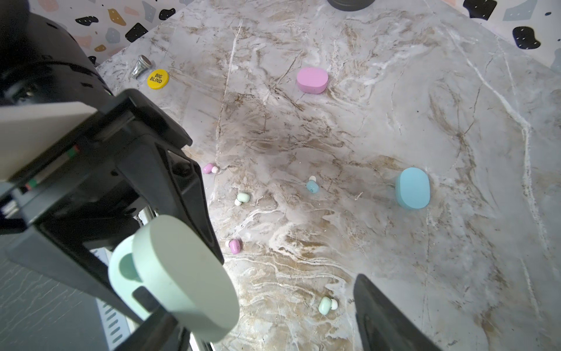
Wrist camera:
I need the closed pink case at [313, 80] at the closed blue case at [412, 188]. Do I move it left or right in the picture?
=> right
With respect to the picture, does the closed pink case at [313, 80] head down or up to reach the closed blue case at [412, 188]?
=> down
